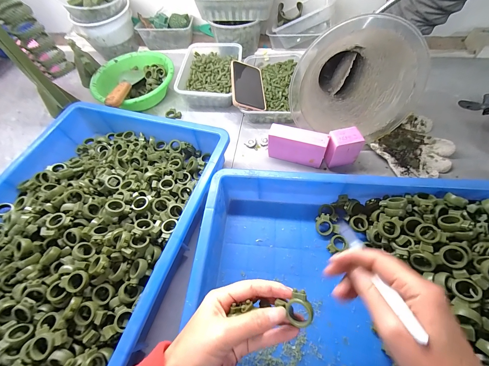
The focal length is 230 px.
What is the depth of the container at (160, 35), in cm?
70.7
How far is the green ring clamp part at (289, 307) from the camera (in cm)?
23.4
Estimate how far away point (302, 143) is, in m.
0.43
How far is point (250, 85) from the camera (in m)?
0.53
